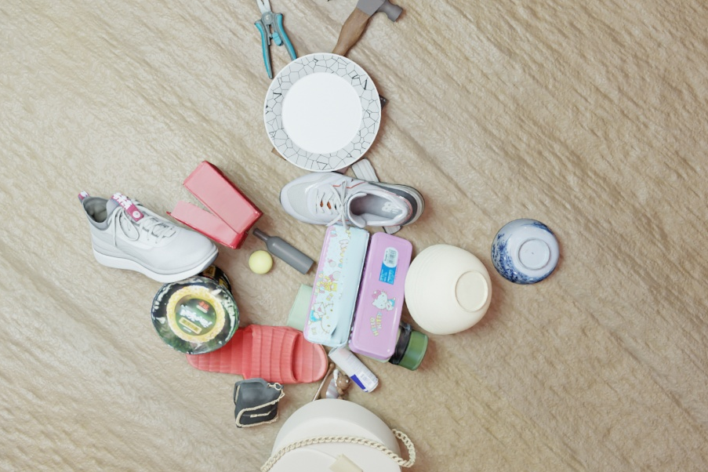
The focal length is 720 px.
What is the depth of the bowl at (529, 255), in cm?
119.2
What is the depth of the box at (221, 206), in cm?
115.3
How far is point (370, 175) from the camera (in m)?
1.205
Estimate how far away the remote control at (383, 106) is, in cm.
120.3
